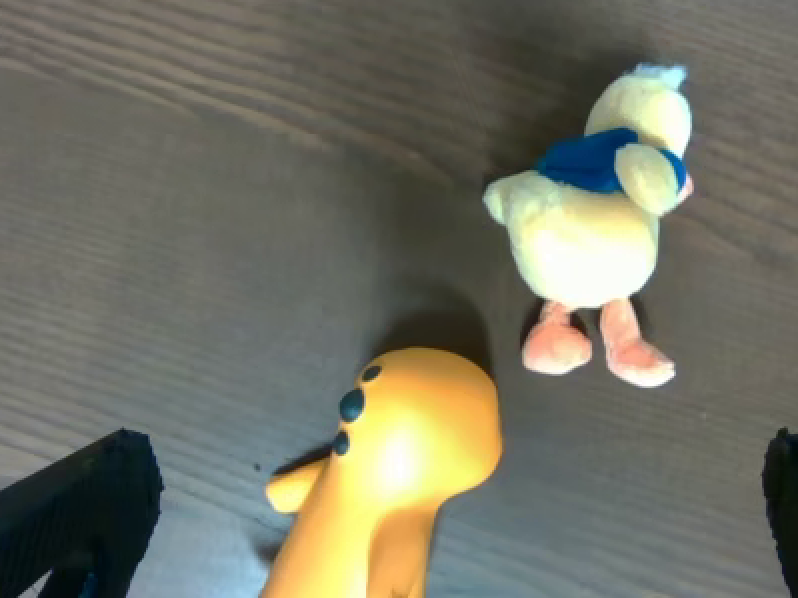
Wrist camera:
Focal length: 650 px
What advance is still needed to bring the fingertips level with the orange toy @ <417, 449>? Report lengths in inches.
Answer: About 4.5in.
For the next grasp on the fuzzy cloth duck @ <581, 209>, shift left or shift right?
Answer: Right.
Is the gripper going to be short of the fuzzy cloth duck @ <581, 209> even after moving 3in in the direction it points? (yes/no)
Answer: Yes.
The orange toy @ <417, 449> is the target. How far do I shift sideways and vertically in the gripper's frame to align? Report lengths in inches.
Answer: 0.6in left, 4.2in down.
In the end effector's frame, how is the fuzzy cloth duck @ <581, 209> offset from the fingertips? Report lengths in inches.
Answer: 2.0in right, 1.4in down, 6.9in forward.
